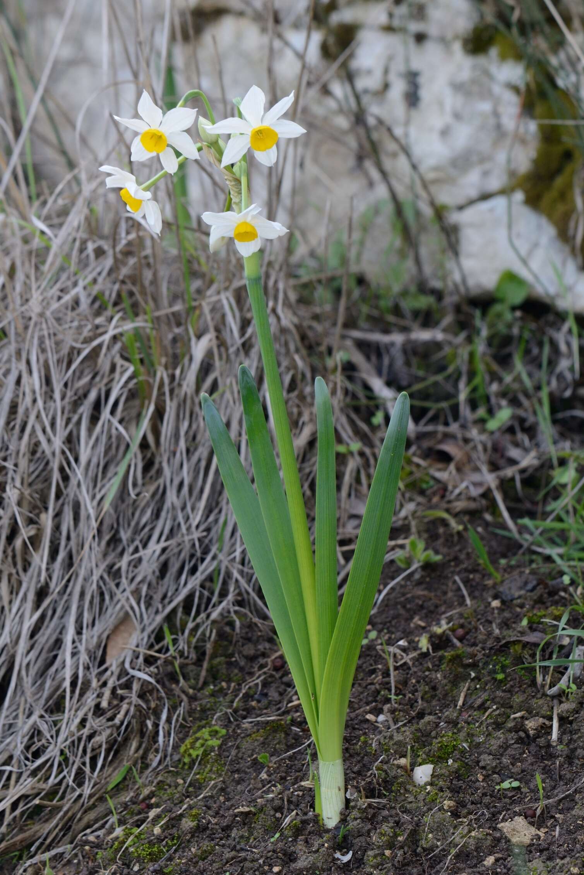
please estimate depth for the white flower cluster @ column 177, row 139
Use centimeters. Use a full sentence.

The z-distance from the camera to the white flower cluster @ column 177, row 139 is 44.1 centimeters.

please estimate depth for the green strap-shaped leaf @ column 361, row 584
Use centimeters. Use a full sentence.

The z-distance from the camera to the green strap-shaped leaf @ column 361, row 584 is 46.9 centimeters.

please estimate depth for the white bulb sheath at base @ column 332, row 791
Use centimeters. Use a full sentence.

The z-distance from the camera to the white bulb sheath at base @ column 332, row 791 is 49.3 centimeters.

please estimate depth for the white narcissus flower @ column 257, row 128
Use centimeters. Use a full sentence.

The z-distance from the camera to the white narcissus flower @ column 257, row 128 is 43.2 centimeters.

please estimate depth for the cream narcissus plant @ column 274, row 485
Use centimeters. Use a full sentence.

The z-distance from the camera to the cream narcissus plant @ column 274, row 485 is 48.4 centimeters.

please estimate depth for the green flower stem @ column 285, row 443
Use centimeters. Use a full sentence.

The z-distance from the camera to the green flower stem @ column 285, row 443 is 47.5 centimeters.

